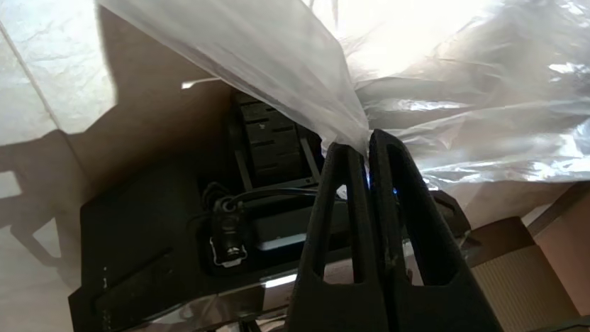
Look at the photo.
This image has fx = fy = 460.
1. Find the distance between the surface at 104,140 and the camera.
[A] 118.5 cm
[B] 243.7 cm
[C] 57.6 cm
[C]
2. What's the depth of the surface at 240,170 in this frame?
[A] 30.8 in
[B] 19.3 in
[B]
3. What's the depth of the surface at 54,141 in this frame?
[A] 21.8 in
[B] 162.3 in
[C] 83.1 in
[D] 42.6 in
[A]
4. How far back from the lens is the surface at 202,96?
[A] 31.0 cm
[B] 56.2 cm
[B]
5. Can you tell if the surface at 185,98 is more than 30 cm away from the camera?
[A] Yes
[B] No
[A]
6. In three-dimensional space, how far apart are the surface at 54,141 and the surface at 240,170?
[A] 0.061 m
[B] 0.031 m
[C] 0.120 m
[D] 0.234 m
[D]
